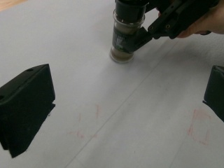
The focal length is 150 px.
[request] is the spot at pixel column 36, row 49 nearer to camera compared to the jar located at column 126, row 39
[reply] No.
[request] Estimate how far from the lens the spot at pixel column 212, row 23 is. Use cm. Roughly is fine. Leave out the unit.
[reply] 18
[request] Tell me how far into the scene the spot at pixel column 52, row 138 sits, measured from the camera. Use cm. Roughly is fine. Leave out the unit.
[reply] 18
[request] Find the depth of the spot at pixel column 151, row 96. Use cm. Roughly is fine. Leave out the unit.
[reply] 22
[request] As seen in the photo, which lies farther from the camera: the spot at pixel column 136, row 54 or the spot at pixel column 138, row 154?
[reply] spot at pixel column 136, row 54
